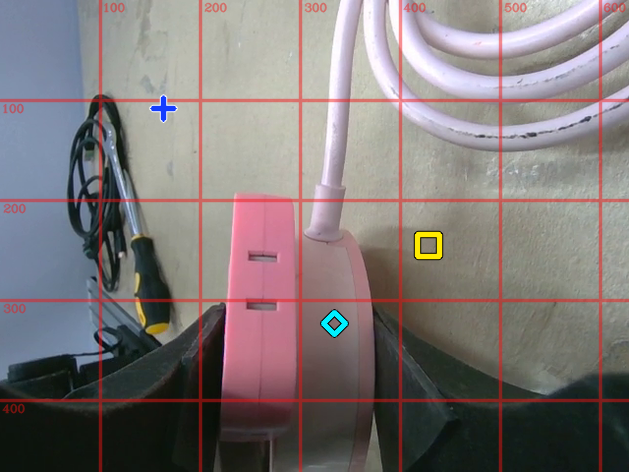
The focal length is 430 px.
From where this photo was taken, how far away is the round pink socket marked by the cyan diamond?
about 11.8cm
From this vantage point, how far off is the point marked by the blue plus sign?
about 37.4cm
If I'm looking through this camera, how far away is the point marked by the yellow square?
about 16.9cm
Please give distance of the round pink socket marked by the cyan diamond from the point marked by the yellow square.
about 6.8cm
